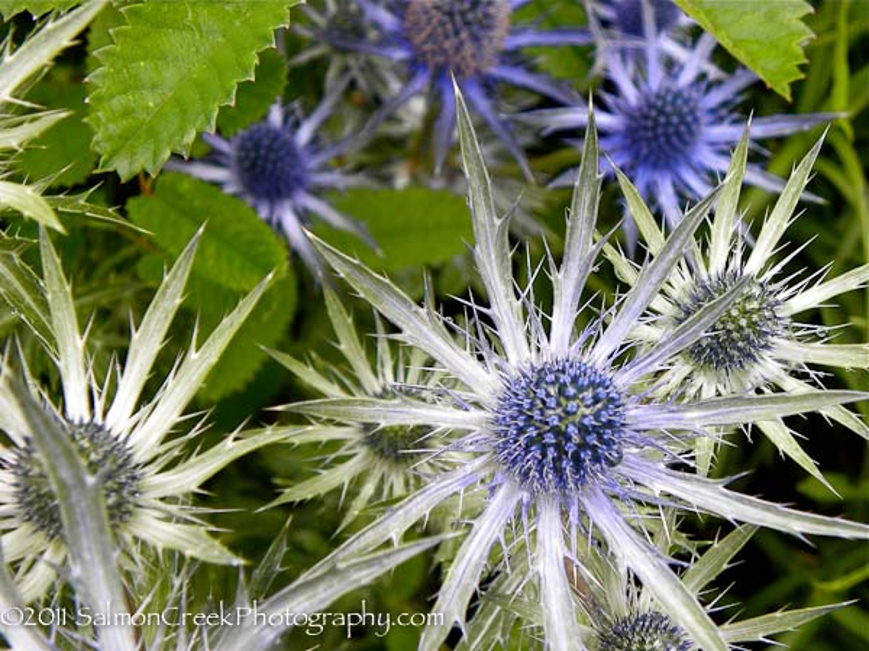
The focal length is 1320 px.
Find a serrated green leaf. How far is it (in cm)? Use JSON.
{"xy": [222, 236], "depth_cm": 26.5}
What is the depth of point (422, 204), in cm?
30.7
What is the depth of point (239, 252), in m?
0.263
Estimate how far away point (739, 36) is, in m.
0.259
